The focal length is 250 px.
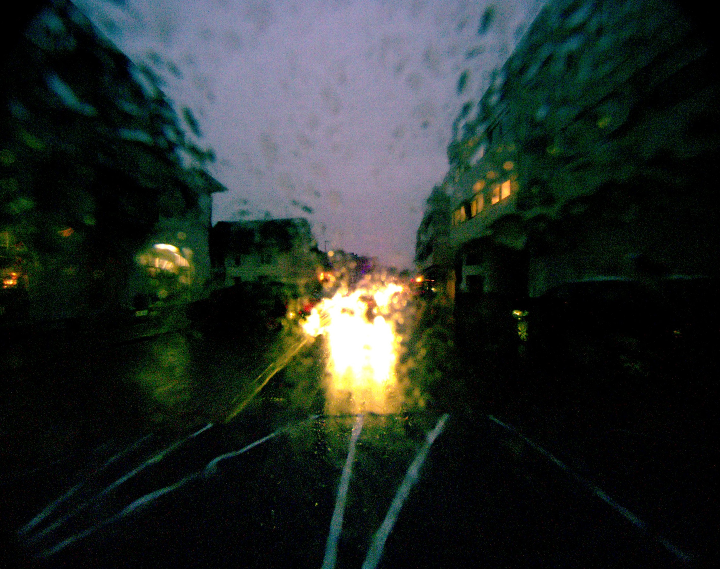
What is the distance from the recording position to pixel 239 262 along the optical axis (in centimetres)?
3066

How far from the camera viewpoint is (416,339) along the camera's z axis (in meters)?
7.89

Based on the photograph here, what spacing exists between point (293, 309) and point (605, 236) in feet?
33.1

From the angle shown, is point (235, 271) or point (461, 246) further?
point (235, 271)

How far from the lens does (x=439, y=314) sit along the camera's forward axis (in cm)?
1447

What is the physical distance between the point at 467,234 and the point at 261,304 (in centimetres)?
1268

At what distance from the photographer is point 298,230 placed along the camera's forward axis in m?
30.5

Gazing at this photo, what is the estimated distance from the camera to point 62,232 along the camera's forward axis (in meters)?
7.19

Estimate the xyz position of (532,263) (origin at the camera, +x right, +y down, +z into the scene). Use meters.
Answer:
(7.36, -1.03, 10.88)

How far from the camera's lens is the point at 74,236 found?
7482mm

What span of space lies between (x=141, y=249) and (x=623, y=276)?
53.2 feet

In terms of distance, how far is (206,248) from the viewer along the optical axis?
14232mm

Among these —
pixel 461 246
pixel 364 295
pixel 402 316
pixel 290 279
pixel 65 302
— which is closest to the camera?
pixel 65 302

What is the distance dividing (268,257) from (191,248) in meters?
18.5

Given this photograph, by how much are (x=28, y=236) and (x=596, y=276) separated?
1591 centimetres

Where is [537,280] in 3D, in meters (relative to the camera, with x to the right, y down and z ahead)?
(7.44, -0.28, 10.65)

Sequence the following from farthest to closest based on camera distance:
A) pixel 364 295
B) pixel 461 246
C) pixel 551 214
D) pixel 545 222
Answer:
pixel 461 246, pixel 364 295, pixel 545 222, pixel 551 214

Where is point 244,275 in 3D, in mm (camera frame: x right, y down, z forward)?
(-13563, -1387, 29357)

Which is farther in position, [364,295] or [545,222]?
[364,295]

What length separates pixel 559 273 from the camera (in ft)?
31.2

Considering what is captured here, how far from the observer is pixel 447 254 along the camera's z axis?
78.2ft

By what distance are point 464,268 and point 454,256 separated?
5.60 metres
